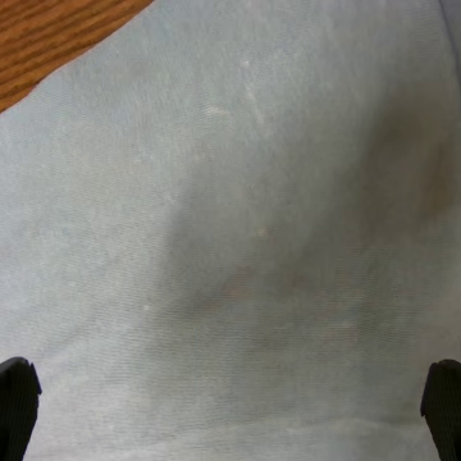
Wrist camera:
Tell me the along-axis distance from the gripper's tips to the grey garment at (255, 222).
About 0.062 m, forward only.
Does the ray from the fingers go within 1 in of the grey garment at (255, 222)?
Yes.
